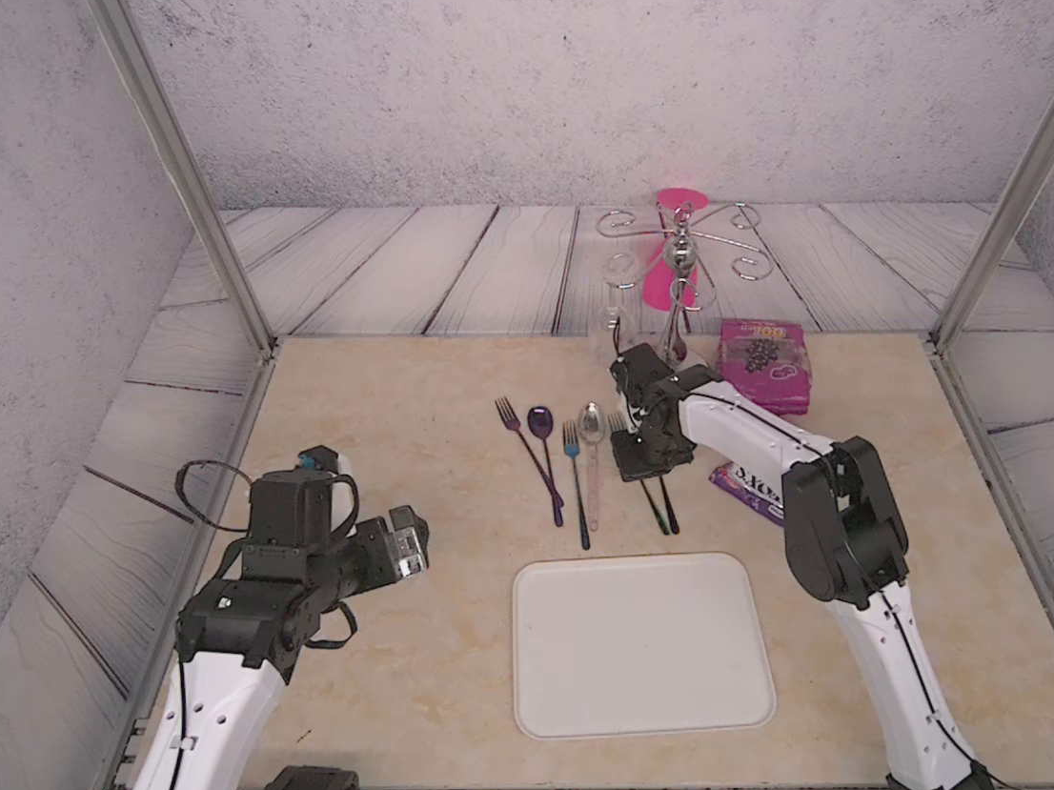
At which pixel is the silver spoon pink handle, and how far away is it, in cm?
(586, 423), 109.4 cm
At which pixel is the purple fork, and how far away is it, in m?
(505, 410), 1.129 m
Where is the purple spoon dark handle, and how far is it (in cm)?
(540, 419), 110.9 cm
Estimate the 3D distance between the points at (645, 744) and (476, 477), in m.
0.428
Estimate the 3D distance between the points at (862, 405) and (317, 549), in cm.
87.8
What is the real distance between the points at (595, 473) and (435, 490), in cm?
23.5
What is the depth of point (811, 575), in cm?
64.2
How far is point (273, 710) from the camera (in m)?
0.507
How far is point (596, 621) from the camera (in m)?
0.904
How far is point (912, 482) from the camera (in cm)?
105.3
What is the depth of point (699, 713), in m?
0.832
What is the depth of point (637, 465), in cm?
96.1
